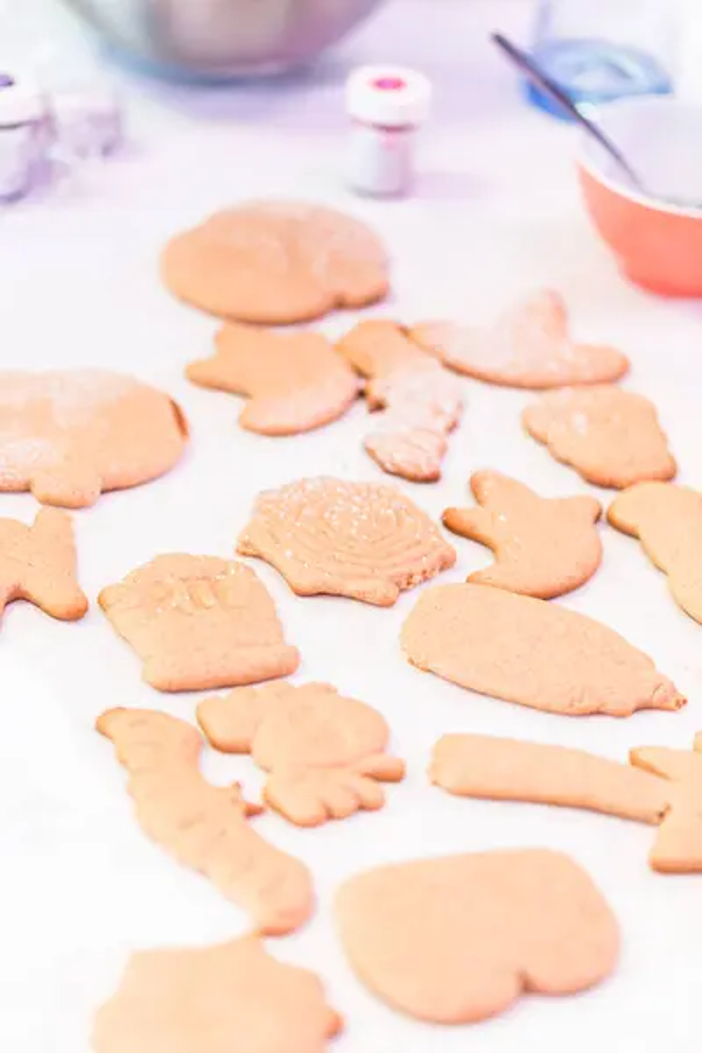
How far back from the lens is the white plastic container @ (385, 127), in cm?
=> 97.5 centimetres
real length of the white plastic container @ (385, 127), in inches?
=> 2.2 inches
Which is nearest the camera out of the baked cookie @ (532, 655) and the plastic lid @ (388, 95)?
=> the baked cookie
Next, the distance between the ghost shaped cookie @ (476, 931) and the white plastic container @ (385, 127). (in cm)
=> 43.2 centimetres
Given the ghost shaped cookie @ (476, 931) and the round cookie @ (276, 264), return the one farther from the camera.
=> the round cookie
